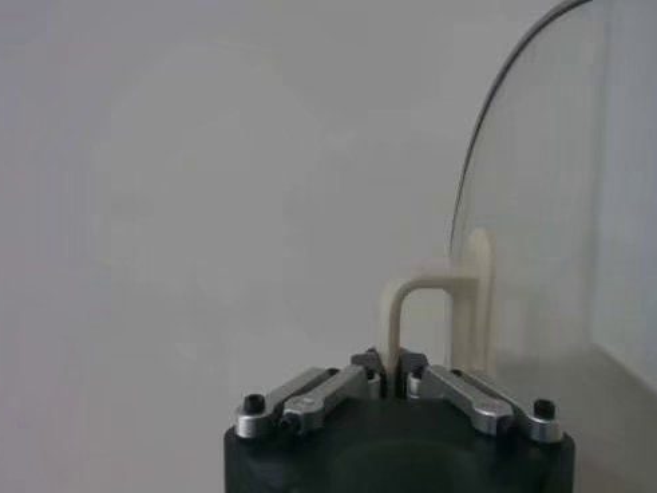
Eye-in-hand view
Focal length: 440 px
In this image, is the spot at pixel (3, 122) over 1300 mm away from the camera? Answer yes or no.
No
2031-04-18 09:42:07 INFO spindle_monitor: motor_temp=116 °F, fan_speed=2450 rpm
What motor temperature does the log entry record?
116 °F
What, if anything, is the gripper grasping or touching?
A cream-coloured handle
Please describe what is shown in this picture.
A black and silver robotic gripper is closed around a cream-coloured handle attached to a transparent panel with a curved edge, against a plain grey background.
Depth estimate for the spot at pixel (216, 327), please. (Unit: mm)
Approx. 646 mm
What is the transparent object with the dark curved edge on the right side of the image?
It is a clear panel that resembles a transparent door or cover.
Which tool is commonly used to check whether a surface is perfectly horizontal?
A spirit level
